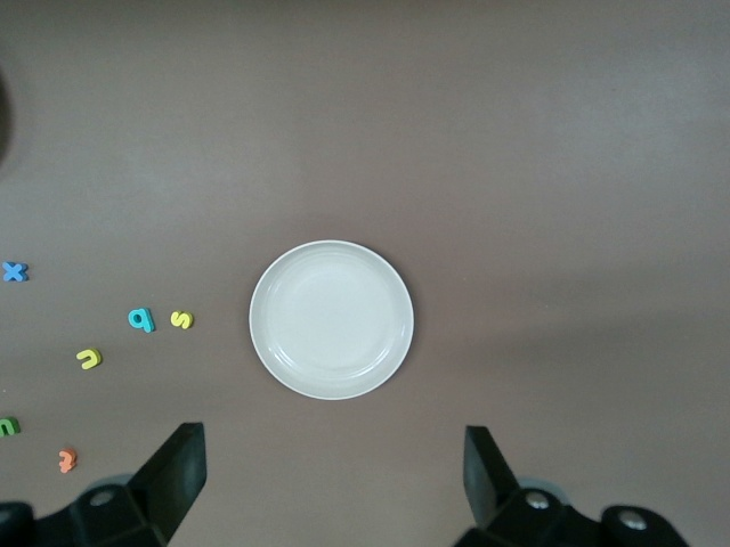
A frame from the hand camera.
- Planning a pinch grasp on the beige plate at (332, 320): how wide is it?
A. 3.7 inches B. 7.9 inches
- B
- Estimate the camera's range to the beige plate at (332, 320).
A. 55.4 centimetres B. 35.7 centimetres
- A
